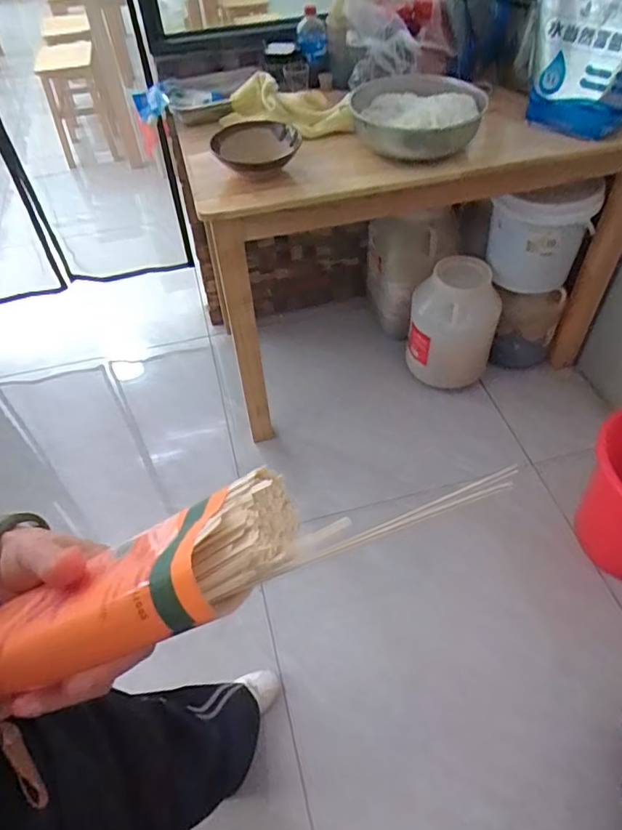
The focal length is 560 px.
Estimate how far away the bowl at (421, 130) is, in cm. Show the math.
Edge pixels: (349, 104), (482, 119)
Physical size ≈ 28.4 cm
Size in the image = √((482 - 349)² + (119 - 104)²) = 134 px
Depth = focal length · physical size / size in the image = 560 · 28.4 / 134 = 118.7 cm
